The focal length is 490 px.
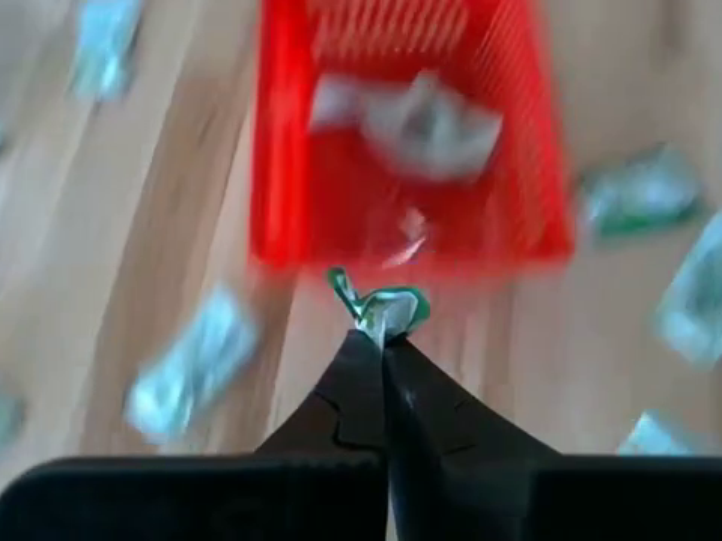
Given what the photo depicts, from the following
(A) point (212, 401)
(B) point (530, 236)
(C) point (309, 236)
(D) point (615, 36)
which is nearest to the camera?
(B) point (530, 236)

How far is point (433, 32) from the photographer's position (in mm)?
247

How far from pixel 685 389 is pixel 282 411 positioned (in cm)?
16.8

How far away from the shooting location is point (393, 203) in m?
0.236

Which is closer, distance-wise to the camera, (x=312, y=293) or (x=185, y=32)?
(x=312, y=293)

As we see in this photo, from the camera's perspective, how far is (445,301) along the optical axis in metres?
0.221

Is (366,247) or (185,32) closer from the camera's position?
(366,247)

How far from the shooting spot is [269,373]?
21.4cm

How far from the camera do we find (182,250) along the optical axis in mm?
235

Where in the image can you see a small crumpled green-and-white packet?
[381,307]

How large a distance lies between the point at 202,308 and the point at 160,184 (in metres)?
0.073

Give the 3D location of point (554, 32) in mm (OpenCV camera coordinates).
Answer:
(103, -127, 264)

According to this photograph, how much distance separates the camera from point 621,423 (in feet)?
0.663

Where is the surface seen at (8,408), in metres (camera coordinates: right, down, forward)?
(-0.162, 0.063, 0.212)

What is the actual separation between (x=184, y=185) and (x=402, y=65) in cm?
13.0

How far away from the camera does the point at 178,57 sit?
272 millimetres

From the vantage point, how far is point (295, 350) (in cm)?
21.7

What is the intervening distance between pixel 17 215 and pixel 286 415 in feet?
0.579
